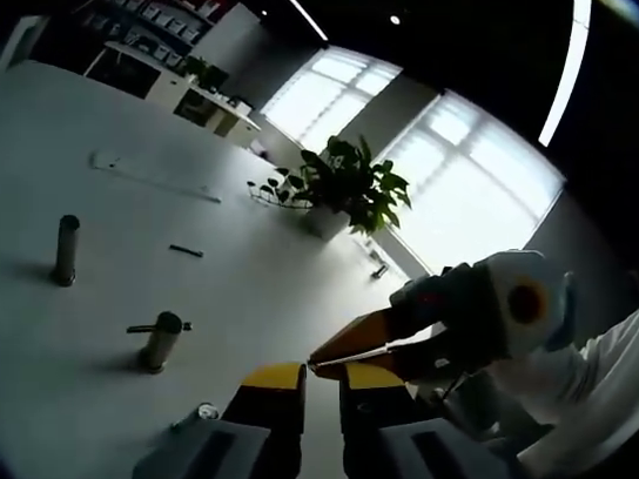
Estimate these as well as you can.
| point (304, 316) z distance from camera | 0.40 m |
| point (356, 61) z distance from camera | 3.26 m |
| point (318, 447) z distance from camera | 0.20 m |
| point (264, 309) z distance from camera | 0.34 m |
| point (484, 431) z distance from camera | 1.07 m |
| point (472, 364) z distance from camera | 0.14 m |
